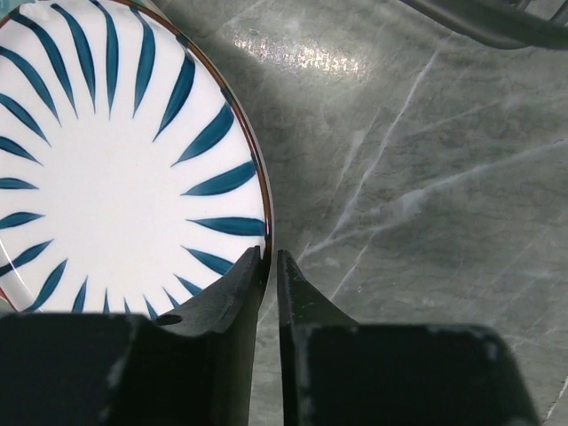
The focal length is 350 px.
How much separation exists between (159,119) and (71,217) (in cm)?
8.6

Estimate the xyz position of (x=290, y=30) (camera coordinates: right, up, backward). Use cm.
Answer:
(0.4, 9.3, -17.4)

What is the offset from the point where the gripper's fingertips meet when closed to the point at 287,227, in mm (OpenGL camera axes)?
(8, 10, -58)

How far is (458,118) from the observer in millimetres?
168

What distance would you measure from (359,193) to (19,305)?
219 millimetres

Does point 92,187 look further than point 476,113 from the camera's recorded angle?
Yes

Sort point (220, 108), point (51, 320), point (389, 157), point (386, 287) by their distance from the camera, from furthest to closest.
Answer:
1. point (386, 287)
2. point (389, 157)
3. point (220, 108)
4. point (51, 320)

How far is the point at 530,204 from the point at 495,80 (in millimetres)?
64

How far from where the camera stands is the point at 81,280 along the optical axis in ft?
0.683

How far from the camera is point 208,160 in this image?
166mm

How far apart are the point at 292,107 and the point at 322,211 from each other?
6.0 centimetres

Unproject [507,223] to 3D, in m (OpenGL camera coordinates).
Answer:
(0.116, -0.004, -0.177)

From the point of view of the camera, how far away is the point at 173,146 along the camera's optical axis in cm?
17.2

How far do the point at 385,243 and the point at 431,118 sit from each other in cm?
7.0

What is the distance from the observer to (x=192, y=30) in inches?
7.29

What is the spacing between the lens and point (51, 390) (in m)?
0.032

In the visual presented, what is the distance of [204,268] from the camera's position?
0.183 m

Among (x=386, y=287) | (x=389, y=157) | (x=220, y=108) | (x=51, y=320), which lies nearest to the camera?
(x=51, y=320)

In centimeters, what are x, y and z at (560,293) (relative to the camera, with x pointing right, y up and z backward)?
(14.7, -4.1, -18.2)

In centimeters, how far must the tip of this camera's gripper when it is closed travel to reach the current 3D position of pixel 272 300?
8.4

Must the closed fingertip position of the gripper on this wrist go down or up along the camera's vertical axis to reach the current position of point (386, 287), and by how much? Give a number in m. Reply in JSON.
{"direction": "down", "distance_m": 0.025}

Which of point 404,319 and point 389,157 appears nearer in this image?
point 389,157

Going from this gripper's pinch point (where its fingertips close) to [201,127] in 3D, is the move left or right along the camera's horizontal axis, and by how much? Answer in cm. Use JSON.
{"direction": "left", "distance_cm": 3.2}

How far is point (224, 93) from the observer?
154 millimetres

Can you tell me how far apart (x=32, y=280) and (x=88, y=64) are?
0.137 meters

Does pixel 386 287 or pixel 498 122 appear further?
pixel 386 287

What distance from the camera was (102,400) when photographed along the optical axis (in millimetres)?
39
